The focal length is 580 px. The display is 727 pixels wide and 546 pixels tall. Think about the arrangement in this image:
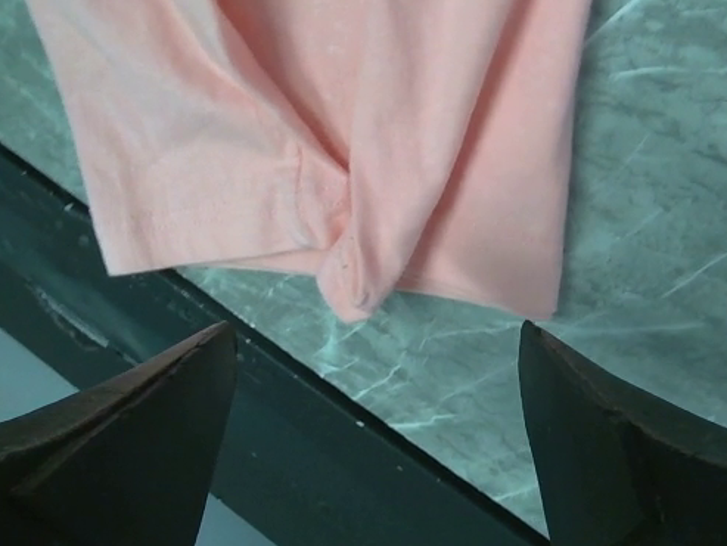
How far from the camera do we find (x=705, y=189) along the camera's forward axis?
0.164m

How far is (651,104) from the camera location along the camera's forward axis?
0.530 ft

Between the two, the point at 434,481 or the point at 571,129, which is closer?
the point at 571,129

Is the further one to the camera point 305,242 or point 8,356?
point 8,356

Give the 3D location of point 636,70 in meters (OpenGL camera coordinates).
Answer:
(0.078, 0.058, -0.160)

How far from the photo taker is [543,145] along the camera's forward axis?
0.174 meters

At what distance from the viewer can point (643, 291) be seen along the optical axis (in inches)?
7.22

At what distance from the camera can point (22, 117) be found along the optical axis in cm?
29.3

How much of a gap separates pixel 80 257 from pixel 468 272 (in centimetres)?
21.3

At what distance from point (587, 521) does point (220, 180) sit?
195 mm

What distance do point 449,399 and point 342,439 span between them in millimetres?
63

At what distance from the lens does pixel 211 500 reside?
34.3 cm

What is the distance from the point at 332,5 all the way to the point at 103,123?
122 millimetres

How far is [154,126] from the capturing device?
24.6 cm

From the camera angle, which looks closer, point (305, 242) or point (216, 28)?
point (216, 28)

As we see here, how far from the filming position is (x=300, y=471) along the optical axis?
0.295 m

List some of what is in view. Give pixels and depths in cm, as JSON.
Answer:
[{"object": "hem pucker", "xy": [350, 276], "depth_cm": 20.4}]

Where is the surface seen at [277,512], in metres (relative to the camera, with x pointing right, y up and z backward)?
(-0.046, -0.129, -0.317)
